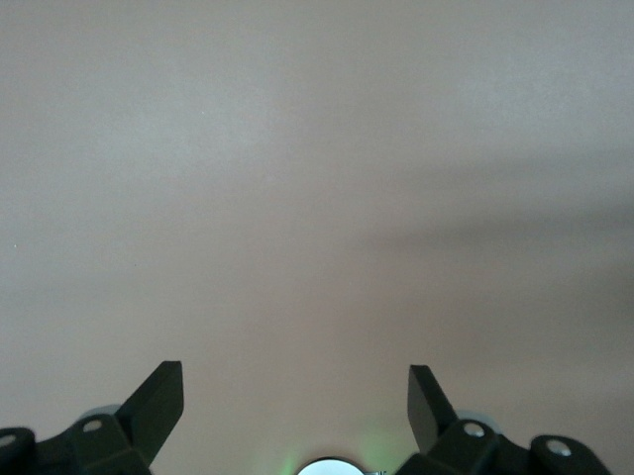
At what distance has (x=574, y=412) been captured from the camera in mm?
666

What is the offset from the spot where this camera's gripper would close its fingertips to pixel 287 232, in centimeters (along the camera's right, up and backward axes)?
(-4.0, 7.8, -44.1)

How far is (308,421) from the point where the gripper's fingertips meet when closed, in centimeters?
58.0

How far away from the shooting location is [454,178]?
581 millimetres

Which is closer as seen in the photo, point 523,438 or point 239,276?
point 239,276

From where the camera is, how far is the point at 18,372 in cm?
67.2

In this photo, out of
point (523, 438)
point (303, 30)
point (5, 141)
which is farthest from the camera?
point (523, 438)

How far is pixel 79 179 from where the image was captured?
23.33 inches

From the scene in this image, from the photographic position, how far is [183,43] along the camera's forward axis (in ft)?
1.788

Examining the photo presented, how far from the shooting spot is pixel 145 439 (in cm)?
12.0

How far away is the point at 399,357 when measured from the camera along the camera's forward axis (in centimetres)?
65.1

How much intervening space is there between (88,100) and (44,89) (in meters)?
0.066

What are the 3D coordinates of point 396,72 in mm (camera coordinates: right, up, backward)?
(110, 243, -549)

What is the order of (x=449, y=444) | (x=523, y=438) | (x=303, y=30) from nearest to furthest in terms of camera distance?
(x=449, y=444) < (x=303, y=30) < (x=523, y=438)

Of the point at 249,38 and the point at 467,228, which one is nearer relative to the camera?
the point at 249,38

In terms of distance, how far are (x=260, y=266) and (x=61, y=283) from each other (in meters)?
0.334

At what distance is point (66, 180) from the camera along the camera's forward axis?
593 millimetres

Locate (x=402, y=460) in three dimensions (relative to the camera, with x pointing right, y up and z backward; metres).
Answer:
(0.151, -0.402, -0.699)

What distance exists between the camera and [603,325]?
0.629m

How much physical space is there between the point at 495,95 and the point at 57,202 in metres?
0.688

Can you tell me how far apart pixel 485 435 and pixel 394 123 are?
1.706 ft

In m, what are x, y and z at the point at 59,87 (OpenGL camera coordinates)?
(-0.384, 0.228, -0.562)

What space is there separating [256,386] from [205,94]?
0.485 m

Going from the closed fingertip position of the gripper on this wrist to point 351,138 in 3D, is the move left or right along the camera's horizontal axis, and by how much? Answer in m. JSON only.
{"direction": "right", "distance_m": 0.057}

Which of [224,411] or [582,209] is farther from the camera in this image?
[224,411]

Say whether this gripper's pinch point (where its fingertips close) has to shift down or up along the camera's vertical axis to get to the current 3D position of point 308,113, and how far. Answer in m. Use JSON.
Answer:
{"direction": "up", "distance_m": 0.252}

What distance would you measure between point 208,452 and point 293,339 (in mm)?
282
